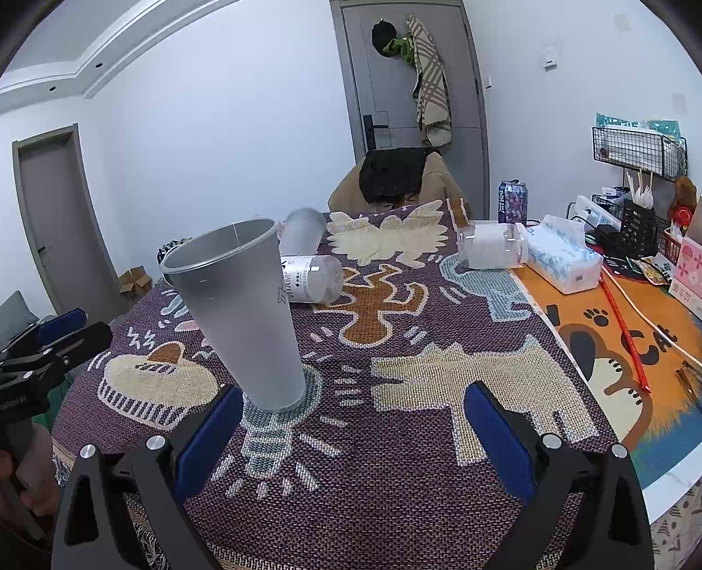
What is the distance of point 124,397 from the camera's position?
0.795 feet

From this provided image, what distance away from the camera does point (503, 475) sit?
6.4 cm

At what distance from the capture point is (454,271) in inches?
15.73

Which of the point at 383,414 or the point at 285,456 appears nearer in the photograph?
the point at 285,456

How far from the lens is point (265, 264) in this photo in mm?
161

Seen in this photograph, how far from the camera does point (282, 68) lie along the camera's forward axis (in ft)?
4.62

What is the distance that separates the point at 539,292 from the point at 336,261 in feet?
0.95

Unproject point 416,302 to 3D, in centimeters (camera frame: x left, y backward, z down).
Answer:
(-8.2, -34.2, 2.2)

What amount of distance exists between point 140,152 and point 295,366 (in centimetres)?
256.4

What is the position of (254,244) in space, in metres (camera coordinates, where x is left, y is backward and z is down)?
(0.054, -0.148, -0.023)

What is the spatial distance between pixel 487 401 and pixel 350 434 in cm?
14.0

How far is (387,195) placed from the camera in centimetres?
107.0

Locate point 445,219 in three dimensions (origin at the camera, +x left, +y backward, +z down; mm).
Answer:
(-206, -579, -146)

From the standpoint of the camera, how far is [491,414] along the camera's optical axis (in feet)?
0.27

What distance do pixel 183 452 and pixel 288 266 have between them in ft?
0.99

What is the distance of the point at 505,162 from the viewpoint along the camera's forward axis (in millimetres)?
1369

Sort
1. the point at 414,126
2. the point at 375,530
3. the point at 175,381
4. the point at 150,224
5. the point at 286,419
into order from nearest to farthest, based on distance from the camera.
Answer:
the point at 375,530
the point at 286,419
the point at 175,381
the point at 414,126
the point at 150,224

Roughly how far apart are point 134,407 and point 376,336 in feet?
0.99

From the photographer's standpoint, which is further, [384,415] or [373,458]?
[384,415]

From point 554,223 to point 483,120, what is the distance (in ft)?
5.28

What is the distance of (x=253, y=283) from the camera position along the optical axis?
15.9 centimetres

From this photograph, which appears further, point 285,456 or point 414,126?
point 414,126

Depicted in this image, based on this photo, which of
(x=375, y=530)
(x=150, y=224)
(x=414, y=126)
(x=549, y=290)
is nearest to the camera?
(x=375, y=530)
